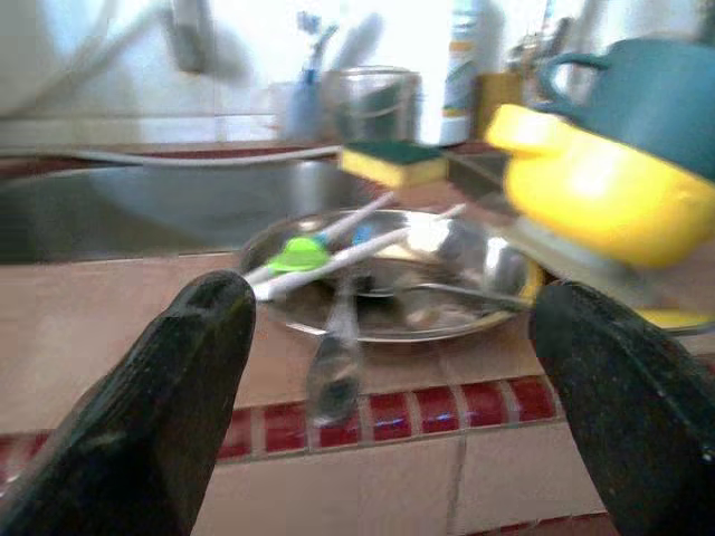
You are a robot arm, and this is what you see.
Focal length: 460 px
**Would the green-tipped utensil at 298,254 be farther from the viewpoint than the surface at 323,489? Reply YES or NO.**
YES

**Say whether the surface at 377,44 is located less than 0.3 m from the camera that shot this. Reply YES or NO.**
NO

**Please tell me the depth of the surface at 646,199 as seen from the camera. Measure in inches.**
8.0

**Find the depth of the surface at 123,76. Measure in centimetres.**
57.6

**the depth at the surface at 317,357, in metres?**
0.165

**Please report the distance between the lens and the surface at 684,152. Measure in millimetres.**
211

